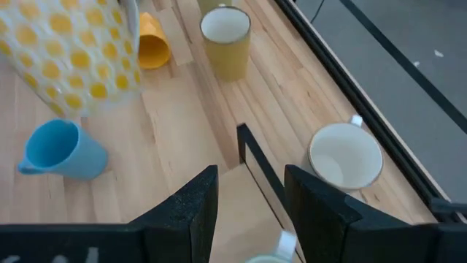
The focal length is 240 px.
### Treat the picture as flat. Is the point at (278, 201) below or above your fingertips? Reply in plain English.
In the picture, the point at (278, 201) is below the fingertips.

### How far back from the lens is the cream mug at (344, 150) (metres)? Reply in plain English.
The image puts the cream mug at (344, 150) at a depth of 0.318 m.

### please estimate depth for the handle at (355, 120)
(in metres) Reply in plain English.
Along the camera's viewing axis, the handle at (355, 120) is 0.350 m out.

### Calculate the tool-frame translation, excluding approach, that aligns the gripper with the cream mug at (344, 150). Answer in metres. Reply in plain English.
The sideways and vertical offset from the gripper's axis to the cream mug at (344, 150) is 0.141 m to the right and 0.077 m down.

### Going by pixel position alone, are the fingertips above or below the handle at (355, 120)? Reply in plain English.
The fingertips appear below the handle at (355, 120) in the 2D image.

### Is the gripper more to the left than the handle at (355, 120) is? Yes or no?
yes

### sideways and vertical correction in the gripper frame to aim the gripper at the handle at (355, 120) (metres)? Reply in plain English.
To center the handle at (355, 120) on the tool axis, the gripper moves 0.173 m to the right and 0.049 m down.

